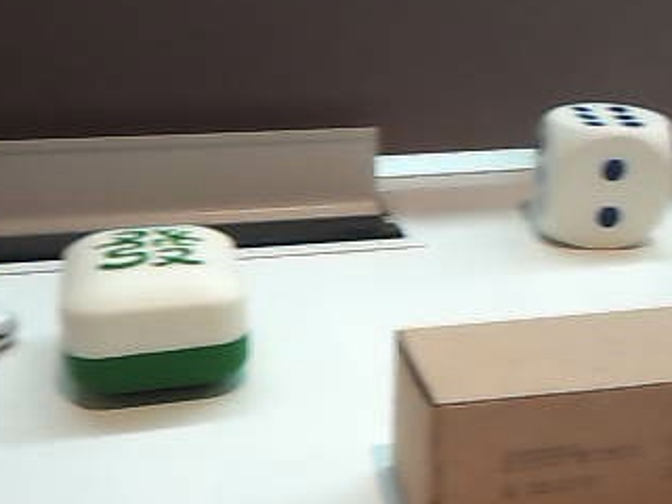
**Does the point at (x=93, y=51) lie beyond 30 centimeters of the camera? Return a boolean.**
true

